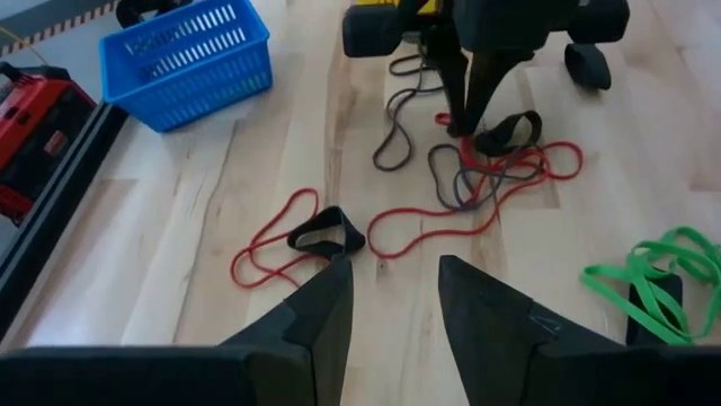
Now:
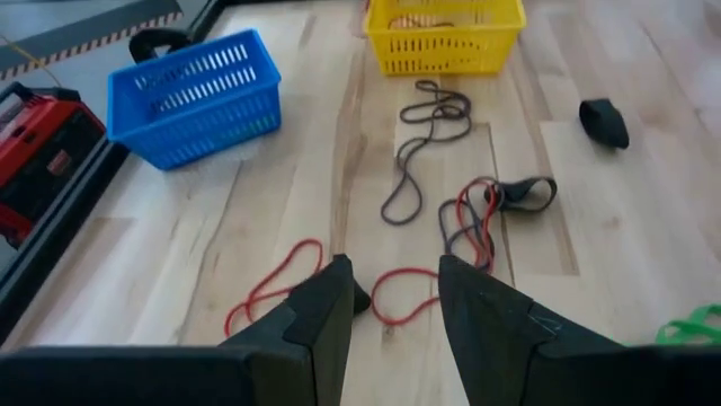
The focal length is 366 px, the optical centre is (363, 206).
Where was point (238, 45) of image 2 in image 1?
[225, 5]
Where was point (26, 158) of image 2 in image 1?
[22, 140]
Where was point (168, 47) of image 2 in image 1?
[155, 12]
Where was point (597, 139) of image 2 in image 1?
[580, 81]
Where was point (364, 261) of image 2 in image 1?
[358, 205]
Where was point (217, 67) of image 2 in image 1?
[206, 28]
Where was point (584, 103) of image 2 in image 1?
[569, 47]
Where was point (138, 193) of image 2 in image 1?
[138, 155]
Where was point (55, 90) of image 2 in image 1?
[44, 69]
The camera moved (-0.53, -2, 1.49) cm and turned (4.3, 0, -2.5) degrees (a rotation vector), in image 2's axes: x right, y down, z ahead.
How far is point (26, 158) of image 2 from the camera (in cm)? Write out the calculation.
Match in image 1: (22, 140)
Lens distortion: small
Without the rotation = (22, 140) rotated by (-4.3, 0, 2.5) degrees = (29, 153)
Parallax in y = 153 - 158 = -5 px, too small to triangulate
Depth by eye: about 120.6 cm
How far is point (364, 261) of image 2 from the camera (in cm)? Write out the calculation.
Match in image 1: (358, 205)
Lens distortion: small
Without the rotation = (358, 205) rotated by (-4.3, 0, 2.5) degrees = (357, 232)
Parallax in y = 232 - 261 = -29 px
Pixels from centre = 232 - 206 = 26 px
Depth = (focal length * move down - pixels from centre * move ahead) / parallax = (366 * (-2) - 26 * 1.49) / (-29) = (-732 - 38.74) / (-29) = -770.74 / (-29) = 26.6 cm
